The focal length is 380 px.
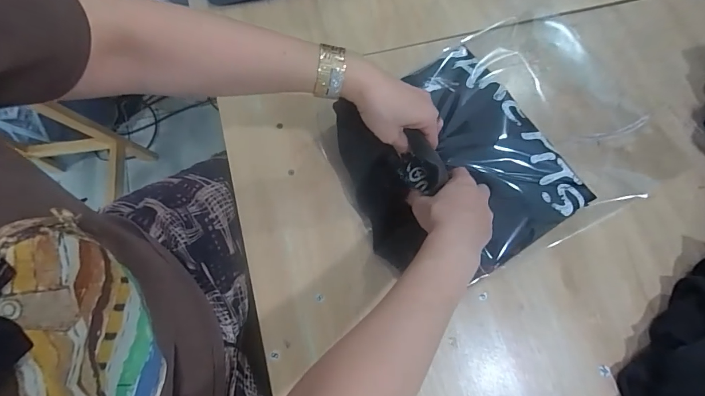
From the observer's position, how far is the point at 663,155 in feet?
1.607

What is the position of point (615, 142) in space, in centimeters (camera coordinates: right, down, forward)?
(33.8, -7.1, 49.0)

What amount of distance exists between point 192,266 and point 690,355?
0.502 meters

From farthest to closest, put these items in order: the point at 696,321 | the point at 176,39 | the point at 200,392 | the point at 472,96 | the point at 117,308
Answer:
the point at 472,96 > the point at 696,321 > the point at 200,392 > the point at 176,39 > the point at 117,308

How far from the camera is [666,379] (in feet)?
1.208

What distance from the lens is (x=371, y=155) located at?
1.511 ft

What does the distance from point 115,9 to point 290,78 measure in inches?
5.39

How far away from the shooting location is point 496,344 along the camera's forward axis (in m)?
0.418

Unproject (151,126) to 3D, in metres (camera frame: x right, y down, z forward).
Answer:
(-0.697, -0.249, 1.326)

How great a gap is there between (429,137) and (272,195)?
0.650ft

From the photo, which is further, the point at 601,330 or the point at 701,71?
the point at 701,71

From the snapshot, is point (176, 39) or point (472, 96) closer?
point (176, 39)

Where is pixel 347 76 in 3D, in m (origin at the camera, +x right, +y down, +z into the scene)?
(-0.005, -0.113, 0.357)

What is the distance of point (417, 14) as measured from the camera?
22.07 inches

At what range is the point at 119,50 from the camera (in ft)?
0.938

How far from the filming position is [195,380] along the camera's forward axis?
1.083 ft

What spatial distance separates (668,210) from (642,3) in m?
0.330

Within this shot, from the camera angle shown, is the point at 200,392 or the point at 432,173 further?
the point at 432,173

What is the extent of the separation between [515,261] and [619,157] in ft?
0.660

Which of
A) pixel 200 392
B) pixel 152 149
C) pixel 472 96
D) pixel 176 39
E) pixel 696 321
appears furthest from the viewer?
pixel 152 149

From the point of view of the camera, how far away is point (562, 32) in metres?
0.552

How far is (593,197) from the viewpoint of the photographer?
457mm

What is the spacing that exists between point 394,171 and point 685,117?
409 millimetres
